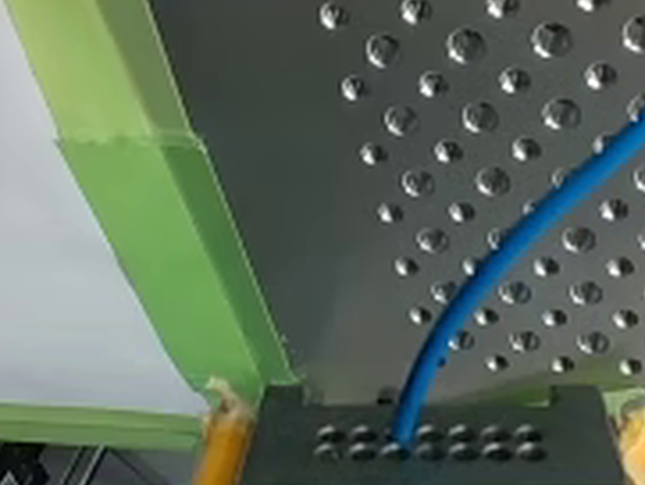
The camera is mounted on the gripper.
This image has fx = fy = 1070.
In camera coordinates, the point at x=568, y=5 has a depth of 23.6 centimetres.
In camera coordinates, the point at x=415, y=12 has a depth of 25.0 centimetres.
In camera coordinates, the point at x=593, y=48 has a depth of 24.1 centimetres.
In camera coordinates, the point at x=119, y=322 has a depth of 36.4 centimetres.
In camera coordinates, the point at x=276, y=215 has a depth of 30.7 centimetres.
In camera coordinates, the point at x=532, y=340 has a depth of 31.5 centimetres.
